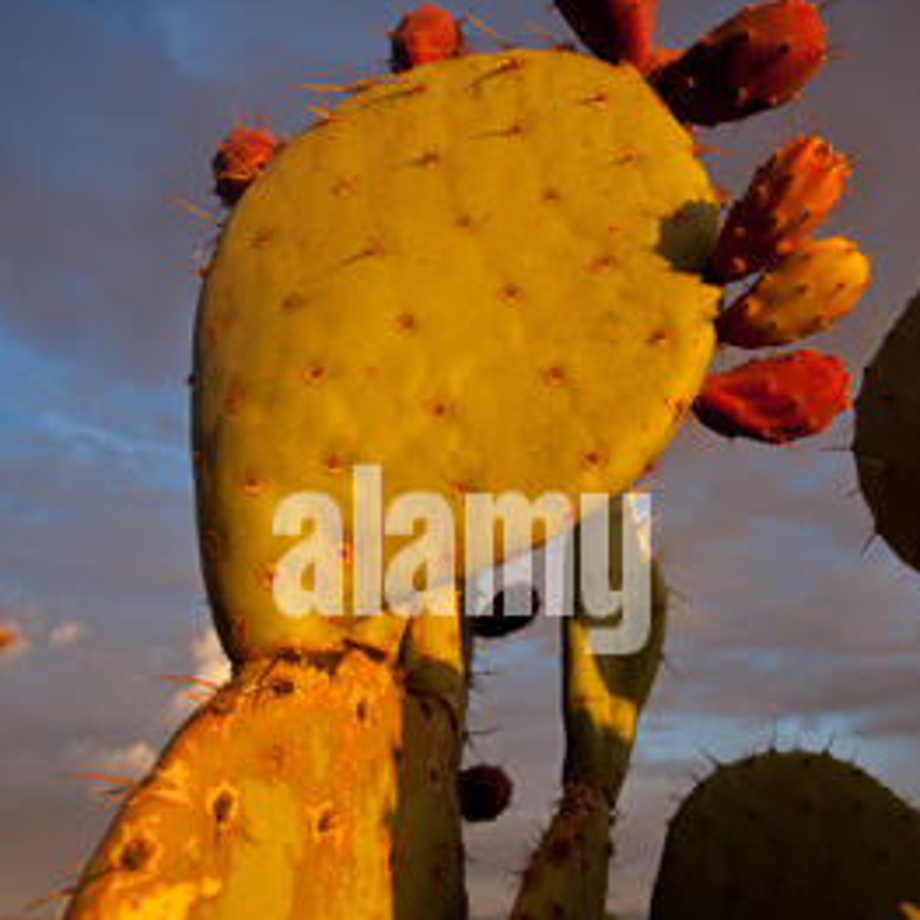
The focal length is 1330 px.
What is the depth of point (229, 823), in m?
0.371
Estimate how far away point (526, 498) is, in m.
0.477
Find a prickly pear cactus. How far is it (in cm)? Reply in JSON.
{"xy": [348, 711], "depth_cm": 43.1}
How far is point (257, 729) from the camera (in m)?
0.392
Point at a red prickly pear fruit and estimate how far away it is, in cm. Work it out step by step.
Location: (746, 64)
Edges: (669, 106), (820, 22)
Size in the image = √((820 − 669)² + (106 − 22)²) = 173 px
True size ≈ 7.0 cm
Distance = focal length × true size / size in the image = 1330 × 7.0 / 173 = 53.8 cm
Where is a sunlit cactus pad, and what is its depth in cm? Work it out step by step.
Location: (453, 302)
Edges: (201, 498), (676, 127)
Size in the image = √((676 − 201)² + (498 − 127)²) = 603 px
True size ≈ 22.4 cm
Distance = focal length × true size / size in the image = 1330 × 22.4 / 603 = 49.4 cm
